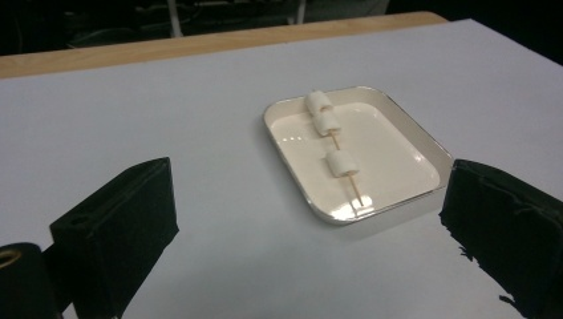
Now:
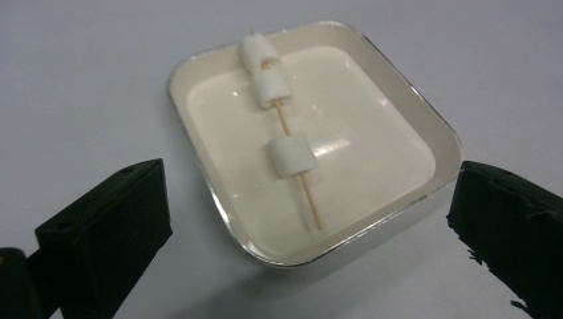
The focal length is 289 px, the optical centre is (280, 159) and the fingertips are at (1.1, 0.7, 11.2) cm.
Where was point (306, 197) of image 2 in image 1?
[352, 189]
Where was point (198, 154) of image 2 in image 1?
[284, 156]
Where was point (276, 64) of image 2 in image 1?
[330, 109]
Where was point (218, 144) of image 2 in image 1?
[292, 155]
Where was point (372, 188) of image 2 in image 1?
[395, 188]
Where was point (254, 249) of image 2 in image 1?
[321, 212]
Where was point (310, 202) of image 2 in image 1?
[355, 191]
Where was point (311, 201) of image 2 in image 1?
[356, 190]
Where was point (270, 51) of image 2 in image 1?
[327, 101]
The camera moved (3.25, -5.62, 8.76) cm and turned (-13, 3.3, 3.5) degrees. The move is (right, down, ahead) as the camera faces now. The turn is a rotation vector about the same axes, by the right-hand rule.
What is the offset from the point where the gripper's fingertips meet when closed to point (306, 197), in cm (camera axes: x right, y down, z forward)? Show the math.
In image 1: (352, 189)
Lens distortion: small
Corrected for the turn = (352, 189) rotated by (13, -3.3, -3.5) degrees = (334, 119)
Parallax in y = 119 − 197 = -78 px
Pixels from centre = 119 − 159 = -40 px
Depth = (focal length × move down − pixels from centre × move ahead) ÷ parallax = (289 × (-5.62) − (-40) × 8.76) ÷ (-78) = (-1624.18 − (-350.4)) ÷ (-78) = -1273.78 ÷ (-78) = 16.3 cm
Right of the camera = (x − centre x) × depth ÷ focal length = (306 − 280) × 16.3 ÷ 289 = 1.5 cm
Down from the camera = (y − centre y) × depth ÷ focal length = (197 − 159) × 16.3 ÷ 289 = 2.1 cm
From the fingertips = (right, down, depth) − fingertips = (1.5, 2.1, 16.3) − (1.1, 0.7, 11.2) = (0.4, 1.4, 5.1) cm
If I closed now, would that point be between the fingertips? no
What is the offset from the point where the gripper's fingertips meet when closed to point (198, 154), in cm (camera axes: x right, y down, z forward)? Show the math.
In image 1: (284, 156)
Lens distortion: small
Corrected for the turn = (284, 156) rotated by (13, -3.3, -3.5) degrees = (265, 89)
Parallax in x = 265 − 198 = 67 px
Pixels from centre = 265 − 280 = -15 px
Depth = (focal length × move right − pixels from centre × move ahead) ÷ parallax = (289 × 3.25 − (-15) × 8.76) ÷ 67 = (939.25 − (-131.4)) ÷ 67 = 1070.65 ÷ 67 = 16.0 cm
Right of the camera = (x − centre x) × depth ÷ focal length = (198 − 280) × 16.0 ÷ 289 = -4.5 cm
Down from the camera = (y − centre y) × depth ÷ focal length = (154 − 159) × 16.0 ÷ 289 = -0.3 cm
From the fingertips = (right, down, depth) − fingertips = (-4.5, -0.3, 16.0) − (1.1, 0.7, 11.2) = (-5.6, -1.0, 4.8) cm
If I closed now, would that point be between the fingertips? no
